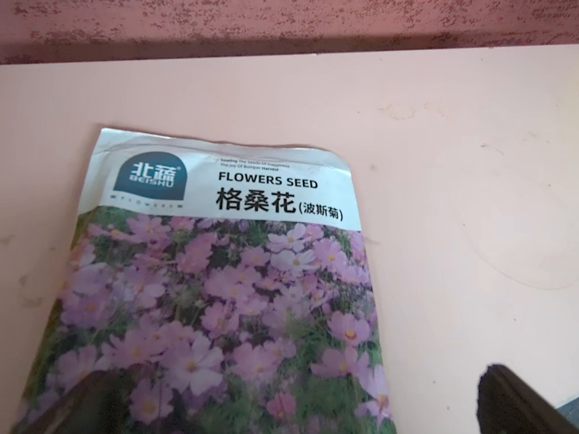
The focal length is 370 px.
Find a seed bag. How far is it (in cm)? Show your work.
Pixel: (214, 295)
Opposite edges: (50, 318), (376, 318)
Size in pixels = 376 − 50 = 326 px
Real size ≈ 10.4 cm
Distance = focal length × real size / size in pixels = 370 × 10.4 / 326 = 11.8 cm
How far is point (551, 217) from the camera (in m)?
0.186
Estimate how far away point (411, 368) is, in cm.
12.8
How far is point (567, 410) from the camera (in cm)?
53.9
